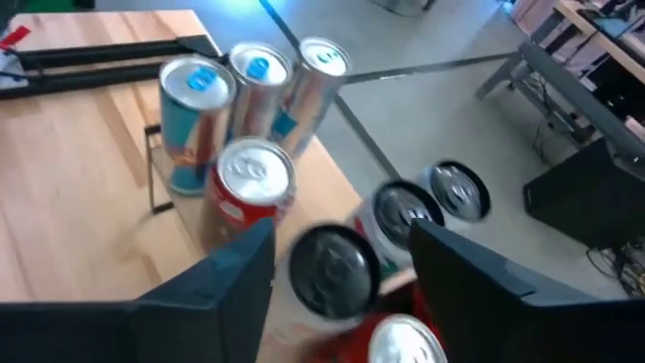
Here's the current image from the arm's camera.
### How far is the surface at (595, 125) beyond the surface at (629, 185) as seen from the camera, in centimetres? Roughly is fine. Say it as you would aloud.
forty-two centimetres

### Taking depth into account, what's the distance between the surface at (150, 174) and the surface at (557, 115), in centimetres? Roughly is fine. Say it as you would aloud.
two hundred ninety-seven centimetres

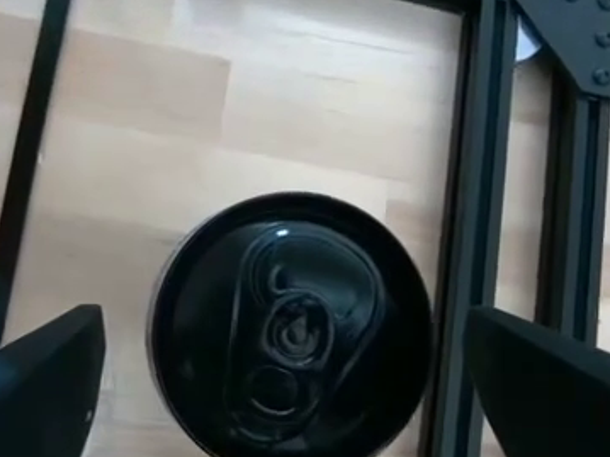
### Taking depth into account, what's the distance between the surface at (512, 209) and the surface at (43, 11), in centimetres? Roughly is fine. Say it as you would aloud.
twenty-five centimetres

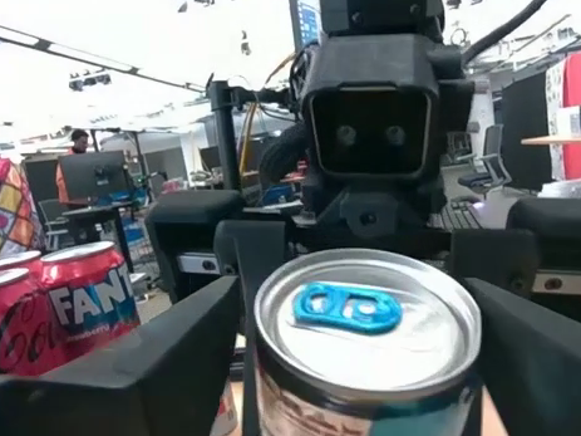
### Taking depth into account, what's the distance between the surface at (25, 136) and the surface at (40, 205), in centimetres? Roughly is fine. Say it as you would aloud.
ninety centimetres

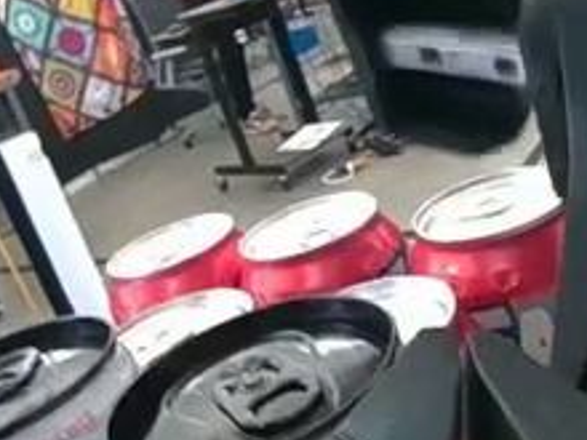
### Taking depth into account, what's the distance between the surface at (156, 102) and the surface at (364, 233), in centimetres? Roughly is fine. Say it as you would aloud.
five hundred fifty-nine centimetres

